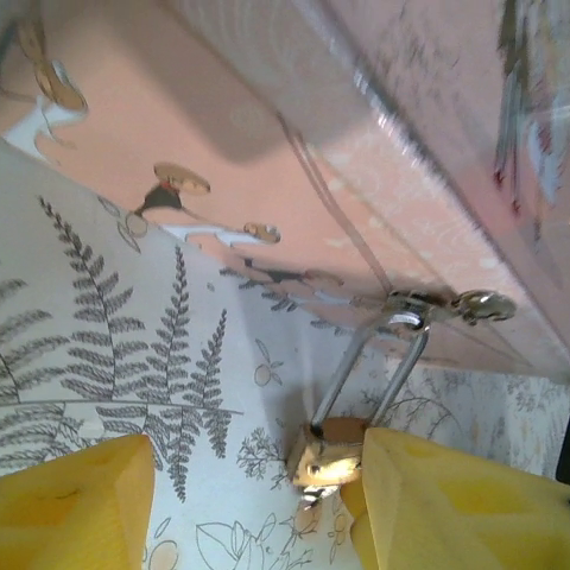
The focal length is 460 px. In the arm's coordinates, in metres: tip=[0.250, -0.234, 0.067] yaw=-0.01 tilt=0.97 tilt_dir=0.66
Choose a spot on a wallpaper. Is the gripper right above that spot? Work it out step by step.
Wallpaper: at (30, 339)
Going straight down, the gripper lands at: (118, 421)
Gap right in the picture: about -0.024 m
Gap up in the picture: about 0.024 m
Picture right, in the arm's axes = (cos(yaw), sin(yaw)) = (cos(-0.01), sin(-0.01)) = (1.000, -0.010)
Picture up, in the arm's axes = (-sin(yaw), cos(yaw)) = (0.010, 1.000)
Move = gap right * picture right + gap up * picture up = -0.024 * (1.000, -0.010) + 0.024 * (0.010, 1.000) = (-0.024, 0.024) m
Goal = tip + move = (0.250, -0.234) + (-0.024, 0.024) = (0.226, -0.210) m
Length of the move = sqrt((-0.024)^2 + 0.024^2) = 0.034 m
Lined up (within 0.02 m)? 0.034 >= 0.02, so no
